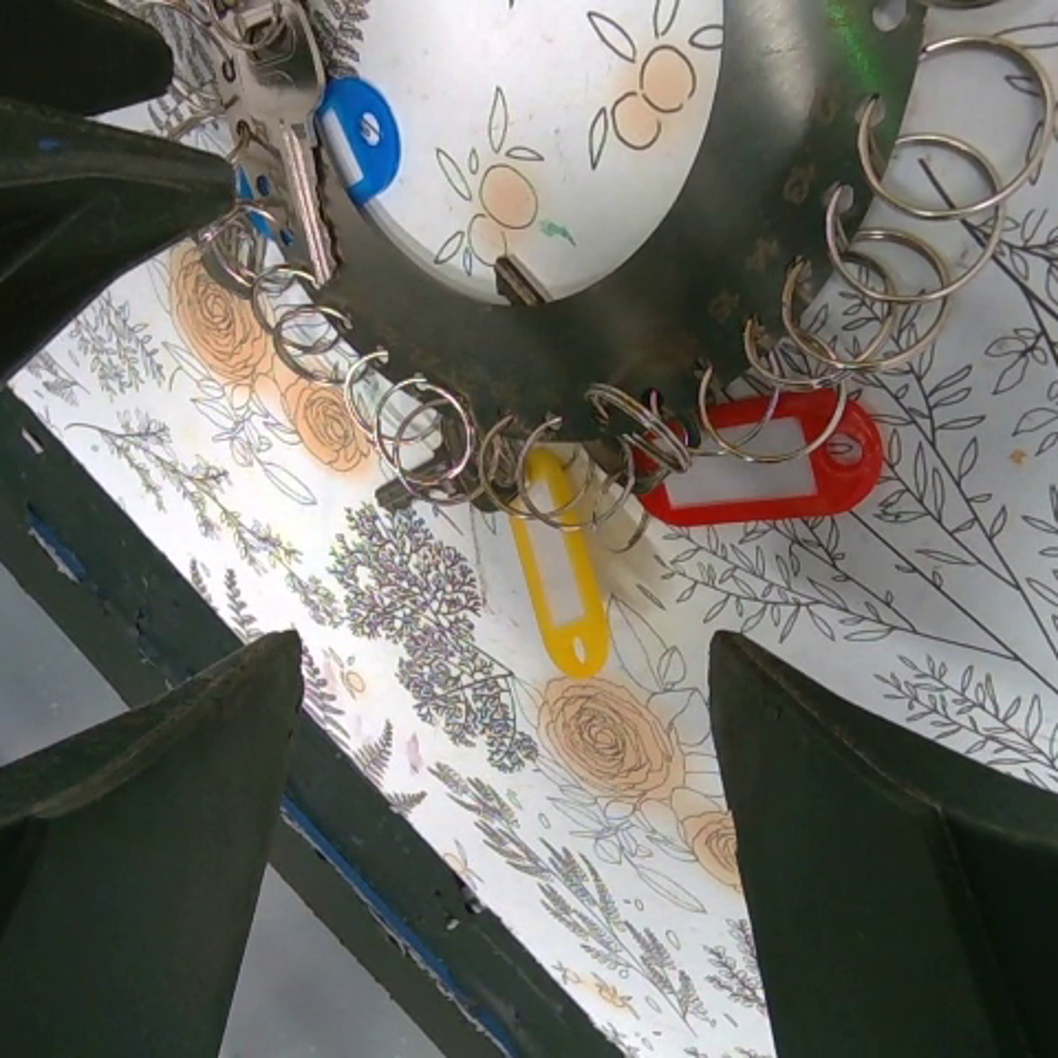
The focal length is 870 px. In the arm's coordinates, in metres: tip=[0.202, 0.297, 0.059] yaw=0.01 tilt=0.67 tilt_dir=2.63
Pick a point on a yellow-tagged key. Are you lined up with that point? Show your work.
Yellow-tagged key: pixel (556, 560)
Spot straight below the gripper: (628, 535)
Gap right in the picture ≈ -0.016 m
Gap up in the picture ≈ -0.011 m
Picture right, in the arm's axes = (cos(yaw), sin(yaw)) = (cos(0.01), sin(0.01)) = (1.000, 0.010)
Picture up, in the arm's axes = (-sin(yaw), cos(yaw)) = (-0.010, 1.000)
Move = gap right × picture right + gap up × picture up = -0.016 × (1.000, 0.010) + (-0.011) × (-0.010, 1.000) = (-0.016, -0.011) m
Goal = tip + move = (0.202, 0.297) + (-0.016, -0.011) = (0.186, 0.286) m
Length of the move = √((-0.016)² + (-0.011)²) = 0.019 m
Lined up (within 0.02 m)? 0.019 < 0.02, so yes
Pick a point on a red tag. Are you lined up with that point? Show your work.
Red tag: pixel (825, 483)
Spot straight below the gripper: (628, 535)
Gap right in the picture ≈ 0.038 m
Gap up in the picture ≈ 0.026 m
Picture right, in the arm's axes = (cos(yaw), sin(yaw)) = (cos(0.01), sin(0.01)) = (1.000, 0.010)
Picture up, in the arm's axes = (-sin(yaw), cos(yaw)) = (-0.010, 1.000)
Move = gap right × picture right + gap up × picture up = 0.038 × (1.000, 0.010) + 0.026 × (-0.010, 1.000) = (0.038, 0.026) m
Goal = tip + move = (0.202, 0.297) + (0.038, 0.026) = (0.240, 0.323) m
Length of the move = √(0.038² + 0.026²) = 0.046 m
Lined up (within 0.02 m)? 0.046 ≥ 0.02, so no
